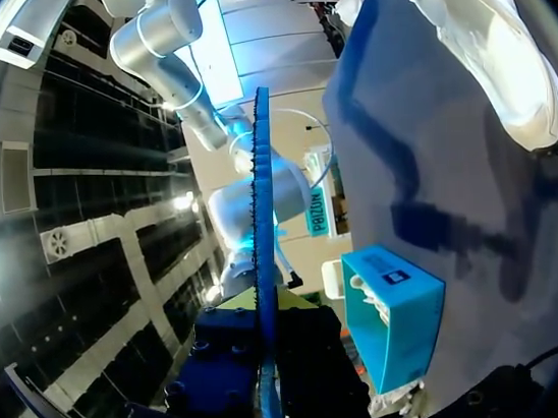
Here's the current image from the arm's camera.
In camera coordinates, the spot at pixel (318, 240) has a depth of 252 centimetres.
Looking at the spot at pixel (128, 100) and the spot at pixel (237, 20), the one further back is the spot at pixel (128, 100).
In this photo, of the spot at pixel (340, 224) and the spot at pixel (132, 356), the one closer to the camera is the spot at pixel (340, 224).
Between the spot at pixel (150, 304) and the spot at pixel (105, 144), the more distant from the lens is the spot at pixel (150, 304).
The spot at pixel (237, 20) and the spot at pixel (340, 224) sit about 251 centimetres from each other.
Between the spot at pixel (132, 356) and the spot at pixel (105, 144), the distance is 447 centimetres.
